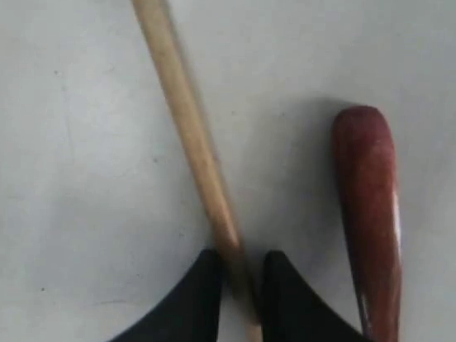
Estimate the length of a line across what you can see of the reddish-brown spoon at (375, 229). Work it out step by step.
Actual size ≈ 1.5 cm
Edge pixels: (346, 235), (399, 226)
Apparent size = √((399 - 346)² + (235 - 226)²) = 54 px
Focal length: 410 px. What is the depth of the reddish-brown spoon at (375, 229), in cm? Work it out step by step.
Depth = focal length · actual size / apparent size = 410 · 1.5 / 54 = 11.4 cm
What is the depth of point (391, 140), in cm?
10.8
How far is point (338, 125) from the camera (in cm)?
10.9
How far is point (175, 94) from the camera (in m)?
0.108
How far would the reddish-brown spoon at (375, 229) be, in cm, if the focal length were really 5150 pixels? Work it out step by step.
Depth = focal length · actual size / apparent size = 5150 · 1.5 / 54 = 143.1 cm
